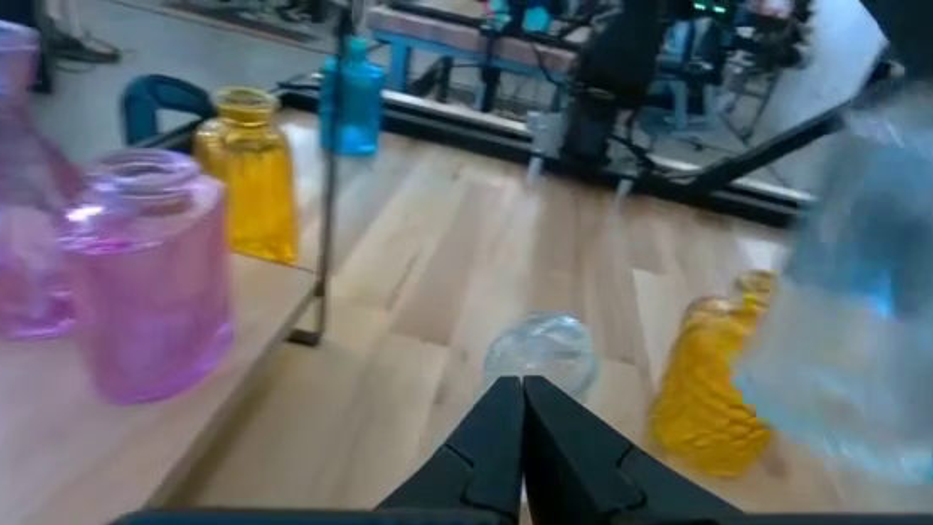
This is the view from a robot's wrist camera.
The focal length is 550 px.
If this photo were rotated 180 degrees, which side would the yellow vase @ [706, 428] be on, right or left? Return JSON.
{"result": "left"}
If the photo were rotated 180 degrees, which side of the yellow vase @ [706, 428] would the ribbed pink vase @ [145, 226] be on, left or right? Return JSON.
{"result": "right"}
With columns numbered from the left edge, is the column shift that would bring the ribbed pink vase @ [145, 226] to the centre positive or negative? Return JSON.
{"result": "positive"}
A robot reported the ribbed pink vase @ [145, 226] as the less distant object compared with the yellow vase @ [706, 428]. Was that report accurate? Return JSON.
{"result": "yes"}
